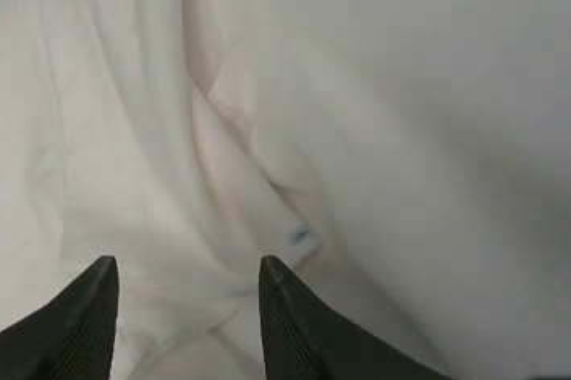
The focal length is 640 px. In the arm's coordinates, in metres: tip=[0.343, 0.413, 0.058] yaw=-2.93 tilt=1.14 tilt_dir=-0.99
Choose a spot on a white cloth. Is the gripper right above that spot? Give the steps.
White cloth: pixel (384, 10)
Where the gripper would land: (273, 271)
Error right in the image ~ 0.037 m
Error up in the image ~ 0.066 m
Image right, in the arm's axes = (cos(yaw), sin(yaw)) = (cos(-2.93), sin(-2.93)) = (-0.978, -0.210)
Image up, in the arm's axes = (-sin(yaw), cos(yaw)) = (0.210, -0.978)
Move = error right * image right + error up * image up = 0.037 * (-0.978, -0.210) + 0.066 * (0.210, -0.978) = (-0.022, -0.072) m
Target = tip + move = (0.343, 0.413) + (-0.022, -0.072) = (0.321, 0.341) m
Length of the move = sqrt((-0.022)**2 + (-0.072)**2) = 0.075 m
Lined up (within 0.02 m)? 0.075 >= 0.02, so no
